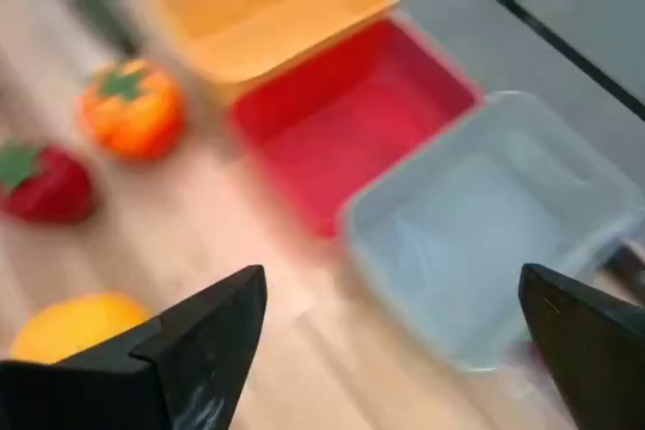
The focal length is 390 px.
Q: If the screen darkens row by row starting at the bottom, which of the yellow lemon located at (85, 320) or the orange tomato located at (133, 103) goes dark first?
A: the yellow lemon
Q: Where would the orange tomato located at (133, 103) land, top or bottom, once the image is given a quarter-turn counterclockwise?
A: bottom
